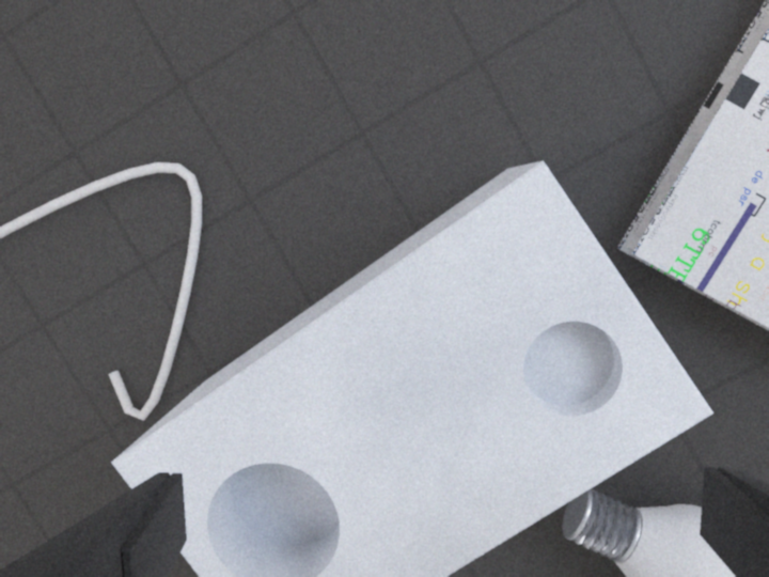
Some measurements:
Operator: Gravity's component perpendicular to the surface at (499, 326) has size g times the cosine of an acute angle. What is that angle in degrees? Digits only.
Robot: 0
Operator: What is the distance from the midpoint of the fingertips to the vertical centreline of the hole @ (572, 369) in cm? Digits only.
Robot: 3
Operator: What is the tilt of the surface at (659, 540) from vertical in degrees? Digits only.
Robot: 48
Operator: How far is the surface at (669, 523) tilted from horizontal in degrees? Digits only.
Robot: 68
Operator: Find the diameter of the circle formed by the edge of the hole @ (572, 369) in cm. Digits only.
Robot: 2
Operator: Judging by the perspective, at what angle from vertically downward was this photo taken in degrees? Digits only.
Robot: 9
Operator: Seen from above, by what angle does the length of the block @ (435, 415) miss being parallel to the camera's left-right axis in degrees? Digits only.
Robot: 35
